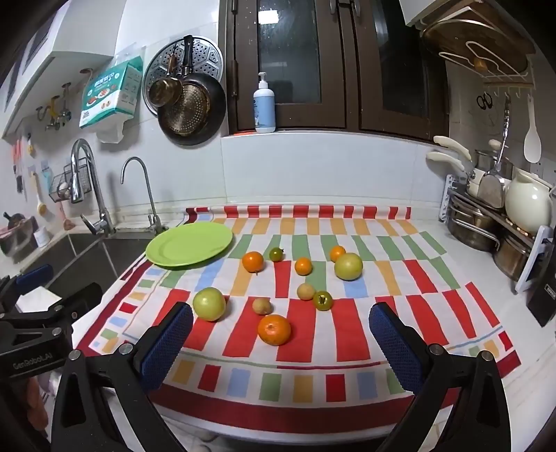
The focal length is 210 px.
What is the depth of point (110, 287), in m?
0.354
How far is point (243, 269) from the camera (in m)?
0.414
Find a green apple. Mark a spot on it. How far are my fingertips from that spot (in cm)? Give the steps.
Where the fingertips would meet: pixel (282, 298), depth ≈ 12.9 cm
Green apple: pixel (208, 304), depth ≈ 28.0 cm
Ahead = object depth − fingertip depth = 28.0 − 12.9 = 15.1 cm
Right of the fingertips ≈ -10.3 cm
Down from the fingertips ≈ 5.4 cm
Distance = √(ahead² + right² + down²) = √(15.1² + (-10.3)² + 5.4²) = 19.1 cm
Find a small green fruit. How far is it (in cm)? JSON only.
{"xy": [276, 253], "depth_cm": 42.1}
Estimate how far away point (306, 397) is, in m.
0.189
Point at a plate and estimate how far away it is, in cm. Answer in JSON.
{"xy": [189, 245], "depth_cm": 49.6}
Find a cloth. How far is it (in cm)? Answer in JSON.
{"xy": [347, 333], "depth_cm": 26.8}
